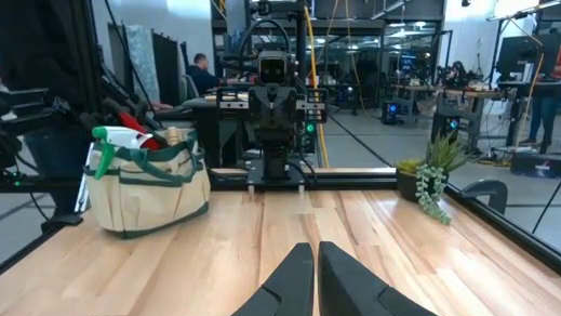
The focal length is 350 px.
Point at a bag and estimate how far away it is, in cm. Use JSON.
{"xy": [149, 194], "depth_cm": 52.0}
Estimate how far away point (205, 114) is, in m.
1.19
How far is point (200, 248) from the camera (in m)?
0.52
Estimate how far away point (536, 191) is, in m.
3.37
